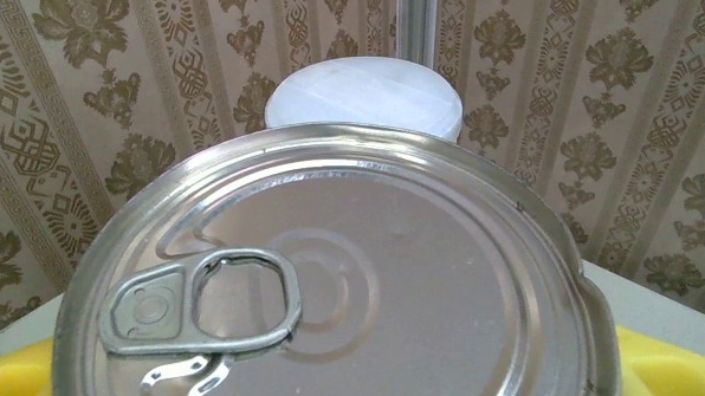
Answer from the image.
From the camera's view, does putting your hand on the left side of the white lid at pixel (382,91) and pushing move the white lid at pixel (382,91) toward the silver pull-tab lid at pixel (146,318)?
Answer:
No.
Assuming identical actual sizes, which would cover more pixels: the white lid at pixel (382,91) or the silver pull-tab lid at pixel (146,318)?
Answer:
The silver pull-tab lid.
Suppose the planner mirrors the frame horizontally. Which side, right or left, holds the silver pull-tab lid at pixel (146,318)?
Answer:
Right.
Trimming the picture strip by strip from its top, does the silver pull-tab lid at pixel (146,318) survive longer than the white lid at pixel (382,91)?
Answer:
Yes.
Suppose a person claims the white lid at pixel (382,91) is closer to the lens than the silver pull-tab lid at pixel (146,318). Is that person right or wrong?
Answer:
Wrong.
